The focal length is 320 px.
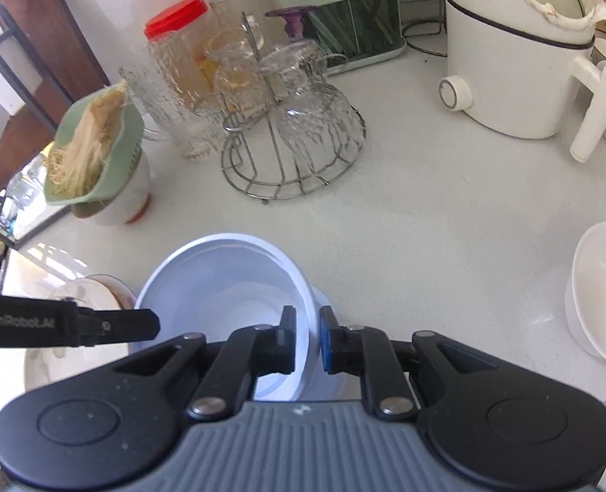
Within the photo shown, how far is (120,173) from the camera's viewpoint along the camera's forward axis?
286 millimetres

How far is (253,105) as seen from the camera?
338 millimetres

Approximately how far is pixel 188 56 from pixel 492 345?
0.422 m

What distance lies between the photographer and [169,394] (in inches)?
2.43

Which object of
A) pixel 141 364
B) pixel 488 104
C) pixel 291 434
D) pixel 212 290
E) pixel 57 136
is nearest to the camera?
pixel 291 434

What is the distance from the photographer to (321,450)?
0.045 meters

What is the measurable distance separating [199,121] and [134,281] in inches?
7.96

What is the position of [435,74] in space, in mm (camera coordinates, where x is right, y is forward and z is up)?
(181, 364, 232)

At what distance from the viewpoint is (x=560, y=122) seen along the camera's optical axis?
0.831ft

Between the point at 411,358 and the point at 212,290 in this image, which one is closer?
the point at 411,358

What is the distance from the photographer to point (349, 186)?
0.308 m

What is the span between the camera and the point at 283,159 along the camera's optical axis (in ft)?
1.133

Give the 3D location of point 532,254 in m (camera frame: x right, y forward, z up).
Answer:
(0.202, 0.228, -0.009)

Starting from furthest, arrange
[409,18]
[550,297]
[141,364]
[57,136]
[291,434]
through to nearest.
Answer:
[409,18], [57,136], [550,297], [141,364], [291,434]

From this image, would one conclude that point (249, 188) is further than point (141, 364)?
Yes

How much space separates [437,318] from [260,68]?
0.253 m

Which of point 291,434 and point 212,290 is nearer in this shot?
point 291,434

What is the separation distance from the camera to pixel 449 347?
82mm

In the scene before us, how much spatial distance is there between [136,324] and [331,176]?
0.763ft

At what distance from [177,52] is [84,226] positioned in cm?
28.1

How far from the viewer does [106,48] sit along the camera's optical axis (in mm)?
359

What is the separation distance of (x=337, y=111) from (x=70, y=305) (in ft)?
0.768

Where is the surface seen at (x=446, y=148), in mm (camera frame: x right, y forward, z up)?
(151, 302, 102)
